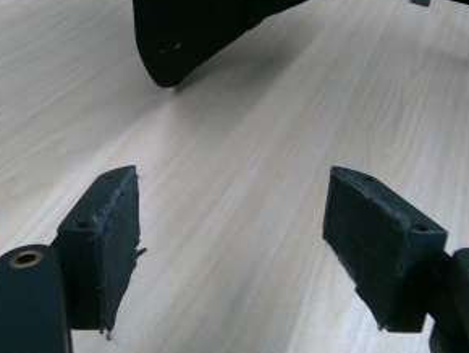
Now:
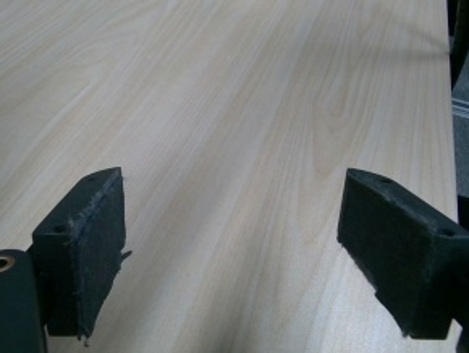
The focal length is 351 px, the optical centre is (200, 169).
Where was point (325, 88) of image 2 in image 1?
[379, 119]
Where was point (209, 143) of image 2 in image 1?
[274, 155]
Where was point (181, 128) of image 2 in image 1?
[250, 140]
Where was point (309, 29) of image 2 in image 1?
[365, 64]
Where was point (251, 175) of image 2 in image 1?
[311, 188]
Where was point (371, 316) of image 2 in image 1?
hidden
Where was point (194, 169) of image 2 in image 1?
[261, 176]
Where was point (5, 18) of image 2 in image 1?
[94, 25]
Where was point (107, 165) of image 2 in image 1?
[185, 164]
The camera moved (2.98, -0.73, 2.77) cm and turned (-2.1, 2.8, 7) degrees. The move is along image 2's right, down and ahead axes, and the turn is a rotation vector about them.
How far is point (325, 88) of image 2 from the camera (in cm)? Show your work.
Same point in image 1: (379, 119)
Lens distortion: small
Corrected for the turn = (379, 119) rotated by (2.1, -2.8, -7) degrees = (351, 87)
Disparity in x = 351 - 325 = 26 px
Pixels from centre = 351 - 200 = 151 px
Depth = (focal length * move right - pixels from centre * move ahead) / disparity = (351 * 2.98 - 151 * 2.77) / 26 = (1045.98 - 418.27) / 26 = 627.71 / 26 = 24.1 cm
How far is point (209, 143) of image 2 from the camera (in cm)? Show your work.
Same point in image 1: (274, 155)
Lens distortion: small
Corrected for the turn = (274, 155) rotated by (2.1, -2.8, -7) degrees = (253, 134)
Disparity in x = 253 - 209 = 44 px
Pixels from centre = 253 - 200 = 53 px
Depth = (focal length * move right - pixels from centre * move ahead) / disparity = (351 * 2.98 - 53 * 2.77) / 44 = (1045.98 - 146.81) / 44 = 899.17 / 44 = 20.4 cm
